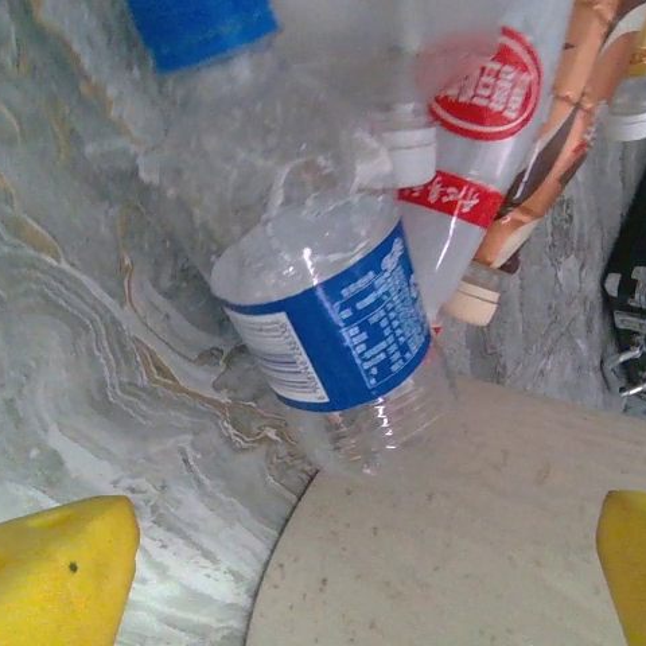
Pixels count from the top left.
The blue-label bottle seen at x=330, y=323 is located 5.7 cm from the end effector's fingertips.
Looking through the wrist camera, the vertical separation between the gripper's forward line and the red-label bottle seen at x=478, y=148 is 4.7 cm up.
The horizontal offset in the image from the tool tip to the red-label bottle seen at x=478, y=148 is 4.0 cm right.
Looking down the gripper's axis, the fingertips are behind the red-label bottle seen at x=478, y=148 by 12.5 cm.
